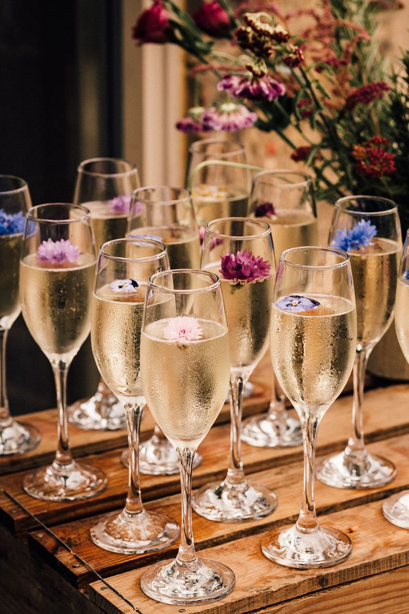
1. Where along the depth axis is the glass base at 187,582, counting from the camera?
106.8 centimeters.
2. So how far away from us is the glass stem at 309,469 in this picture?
111.8 centimeters.
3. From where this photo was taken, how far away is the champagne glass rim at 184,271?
105.6 centimeters.
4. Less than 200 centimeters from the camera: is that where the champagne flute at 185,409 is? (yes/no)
Yes.
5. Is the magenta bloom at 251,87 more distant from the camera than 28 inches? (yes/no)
Yes.
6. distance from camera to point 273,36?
129.3 centimeters.
